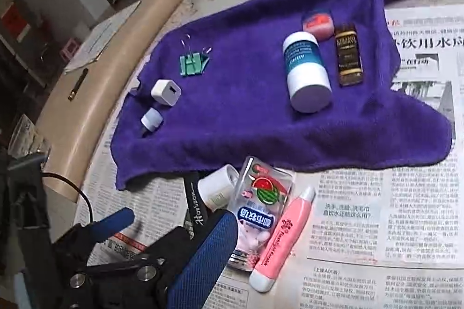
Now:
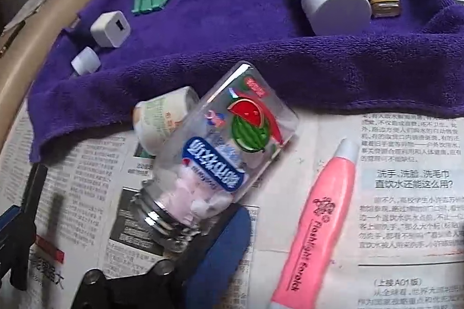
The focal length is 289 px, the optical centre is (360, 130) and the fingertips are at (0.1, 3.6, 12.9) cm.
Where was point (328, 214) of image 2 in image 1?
[288, 228]
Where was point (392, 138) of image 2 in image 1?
[338, 183]
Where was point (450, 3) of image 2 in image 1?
[381, 83]
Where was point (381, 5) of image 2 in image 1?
[347, 76]
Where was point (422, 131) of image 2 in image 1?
[358, 178]
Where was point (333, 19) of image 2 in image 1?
[305, 101]
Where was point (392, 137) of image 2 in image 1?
[338, 183]
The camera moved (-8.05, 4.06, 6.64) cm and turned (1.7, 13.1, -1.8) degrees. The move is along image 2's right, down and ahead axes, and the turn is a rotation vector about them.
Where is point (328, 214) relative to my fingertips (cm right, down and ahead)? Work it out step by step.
In image 1: (288, 228)
Lens distortion: too large to triangulate
Depth by eye ≈ 10.4 cm
Right of the camera = (x − centre x) × depth / focal length = (328 − 360) × 10.4 / 289 = -1.2 cm
Down from the camera = (y − centre y) × depth / focal length = (214 − 130) × 10.4 / 289 = 3.0 cm
From the fingertips = (right, down, depth) − fingertips = (-1.2, 3.0, 10.4) − (0.1, 3.6, 12.9) = (-1.3, -0.6, -2.5) cm
Would the fingertips close on that exact spot? maybe
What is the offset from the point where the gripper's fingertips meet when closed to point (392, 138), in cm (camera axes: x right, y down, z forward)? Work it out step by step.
In image 1: (338, 183)
Lens distortion: small
With the camera's turn undone = (338, 183) rotated by (-1.7, -13.1, 1.8) degrees = (267, 193)
Shift in x = 267 − 392 = -125 px
Pixels from centre = 267 − 360 = -93 px
Depth = (focal length × move right − pixels from centre × move ahead) / shift = (289 × (-8.05) − (-93) × 6.64) / (-125) = (-2326.45 − (-617.52)) / (-125) = -1708.93 / (-125) = 13.7 cm
Right of the camera = (x − centre x) × depth / focal length = (392 − 360) × 13.7 / 289 = 1.5 cm
Down from the camera = (y − centre y) × depth / focal length = (138 − 130) × 13.7 / 289 = 0.4 cm
From the fingertips = (right, down, depth) − fingertips = (1.5, 0.4, 13.7) − (0.1, 3.6, 12.9) = (1.4, -3.2, 0.8) cm
Would the fingertips close on that exact spot? no
